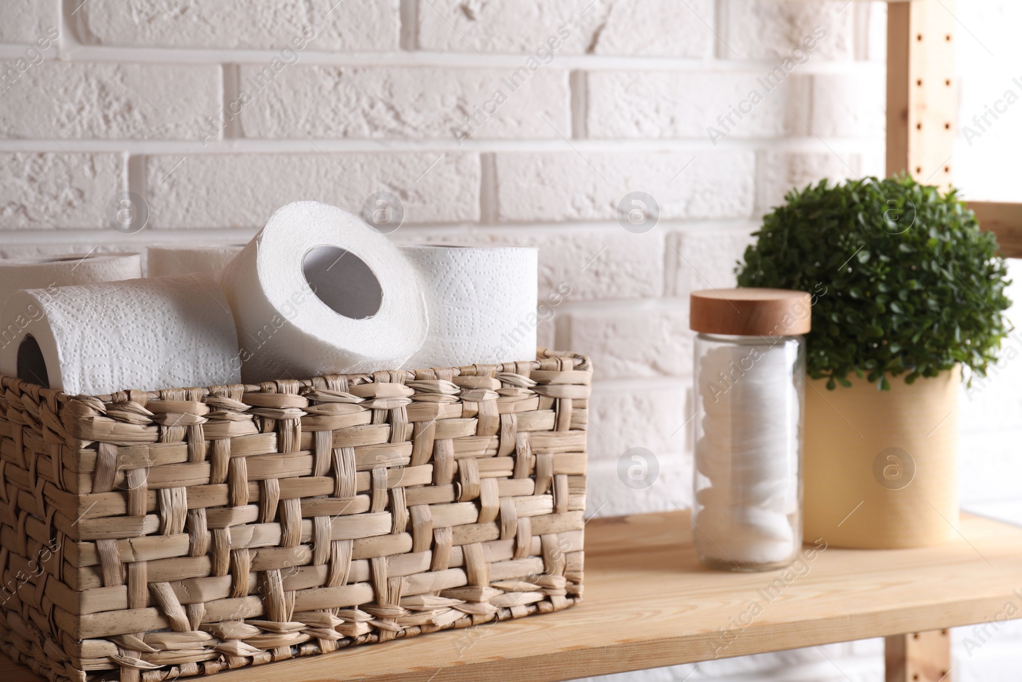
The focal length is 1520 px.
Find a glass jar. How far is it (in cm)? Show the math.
Position in the image: (749, 426)
Opposite edges: (745, 569), (751, 288)
Span in pixels = √((751 - 745)² + (569 - 288)²) = 281 px
Actual span ≈ 16.5 cm
Depth = focal length · actual span / span in pixels = 1520 · 16.5 / 281 = 89.3 cm
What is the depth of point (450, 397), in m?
0.79
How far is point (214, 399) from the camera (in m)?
0.74
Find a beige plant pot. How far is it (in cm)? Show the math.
Position in the image: (881, 461)
Opposite edges: (856, 547), (904, 379)
Span in pixels = √((904 - 856)² + (547 - 379)²) = 175 px
Actual span ≈ 10.7 cm
Depth = focal length · actual span / span in pixels = 1520 · 10.7 / 175 = 92.9 cm
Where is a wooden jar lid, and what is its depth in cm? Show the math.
Position in the image: (750, 312)
Opposite edges: (689, 311), (810, 313)
Span in pixels = √((810 - 689)² + (313 - 311)²) = 121 px
Actual span ≈ 7.0 cm
Depth = focal length · actual span / span in pixels = 1520 · 7.0 / 121 = 87.9 cm
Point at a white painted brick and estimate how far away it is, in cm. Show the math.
Position in the image: (306, 180)
Opposite edges: (151, 189), (478, 183)
Span in pixels = √((478 - 151)² + (189 - 183)²) = 327 px
Actual span ≈ 20.6 cm
Depth = focal length · actual span / span in pixels = 1520 · 20.6 / 327 = 95.8 cm
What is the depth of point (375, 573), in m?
0.78
